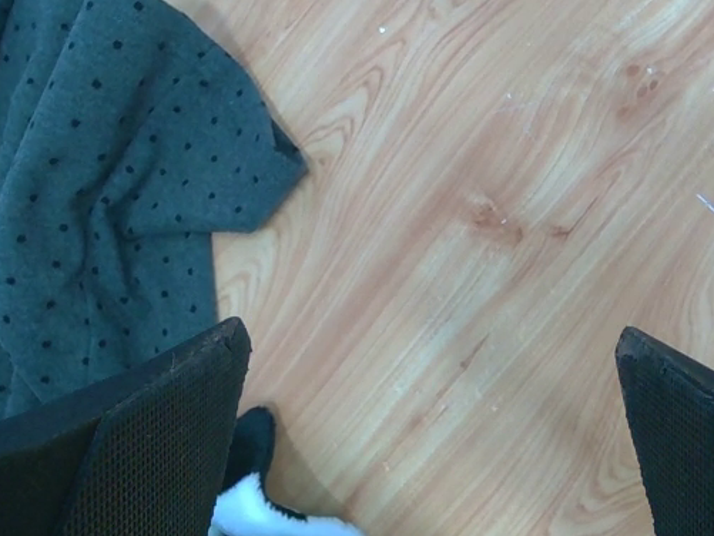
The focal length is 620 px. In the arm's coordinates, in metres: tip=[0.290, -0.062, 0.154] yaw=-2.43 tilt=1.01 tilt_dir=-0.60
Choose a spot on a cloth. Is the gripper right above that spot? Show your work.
Cloth: at (70, 143)
Going straight down, the gripper lands at: (547, 325)
Error right in the image ≈ -0.223 m
Error up in the image ≈ 0.084 m
Image right, in the arm's axes = (cos(yaw), sin(yaw)) = (cos(-2.43), sin(-2.43)) = (-0.757, -0.653)
Image up, in the arm's axes = (-sin(yaw), cos(yaw)) = (0.653, -0.757)
Move = error right * image right + error up * image up = -0.223 * (-0.757, -0.653) + 0.084 * (0.653, -0.757) = (0.224, 0.082) m
Target = tip + move = (0.290, -0.062) + (0.224, 0.082) = (0.514, 0.020) m
Length of the move = sqrt(0.224^2 + 0.082^2) = 0.239 m
Lined up (within 0.02 m)? 0.239 >= 0.02, so no
